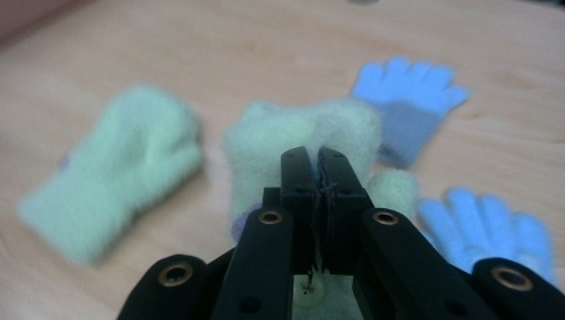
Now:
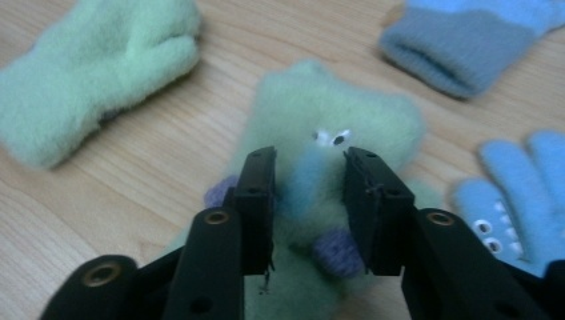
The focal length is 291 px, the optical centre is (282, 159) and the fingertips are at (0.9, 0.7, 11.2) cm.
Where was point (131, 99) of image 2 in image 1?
[155, 198]
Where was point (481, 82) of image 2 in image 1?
[410, 156]
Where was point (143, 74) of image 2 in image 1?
[163, 177]
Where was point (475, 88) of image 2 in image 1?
[406, 161]
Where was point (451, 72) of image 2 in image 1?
[388, 151]
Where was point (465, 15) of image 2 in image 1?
[391, 107]
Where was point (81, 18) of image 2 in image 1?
[107, 137]
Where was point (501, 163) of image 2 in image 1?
[430, 215]
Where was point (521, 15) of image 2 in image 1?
[428, 103]
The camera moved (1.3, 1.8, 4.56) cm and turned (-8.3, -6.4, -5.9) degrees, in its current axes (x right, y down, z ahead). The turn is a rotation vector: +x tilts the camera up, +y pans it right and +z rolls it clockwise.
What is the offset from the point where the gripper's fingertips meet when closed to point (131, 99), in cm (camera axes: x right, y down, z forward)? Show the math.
Match in image 1: (155, 198)
Lens distortion: small
With the camera's turn undone = (155, 198) rotated by (8.3, 6.4, 5.9) degrees = (192, 144)
Disparity in x = 192 − 131 = 61 px
Pixels from centre = 192 − 282 = -90 px
Depth = (focal length × move right − pixels from centre × move ahead) / disparity = (291 × 1.3 − (-90) × 4.56) / 61 = (378.3 − (-410.4)) / 61 = 788.7 / 61 = 12.9 cm
Right of the camera = (x − centre x) × depth / focal length = (131 − 282) × 12.9 / 291 = -6.7 cm
Down from the camera = (y − centre y) × depth / focal length = (99 − 159) × 12.9 / 291 = -2.7 cm
From the fingertips = (right, down, depth) − fingertips = (-6.7, -2.7, 12.9) − (0.9, 0.7, 11.2) = (-7.6, -3.4, 1.7) cm
Is that point where the fingertips would close? no
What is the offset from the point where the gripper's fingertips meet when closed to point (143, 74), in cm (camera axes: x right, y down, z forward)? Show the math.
Match in image 1: (163, 177)
Lens distortion: small
With the camera's turn undone = (163, 177) rotated by (8.3, 6.4, 5.9) degrees = (200, 125)
Disparity in x = 200 − 143 = 57 px
Pixels from centre = 200 − 282 = -82 px
Depth = (focal length × move right − pixels from centre × move ahead) / disparity = (291 × 1.3 − (-82) × 4.56) / 57 = (378.3 − (-373.92)) / 57 = 752.22 / 57 = 13.2 cm
Right of the camera = (x − centre x) × depth / focal length = (143 − 282) × 13.2 / 291 = -6.3 cm
Down from the camera = (y − centre y) × depth / focal length = (74 − 159) × 13.2 / 291 = -3.9 cm
From the fingertips = (right, down, depth) − fingertips = (-6.3, -3.9, 13.2) − (0.9, 0.7, 11.2) = (-7.2, -4.6, 2.0) cm
Is that point where the fingertips would close? no
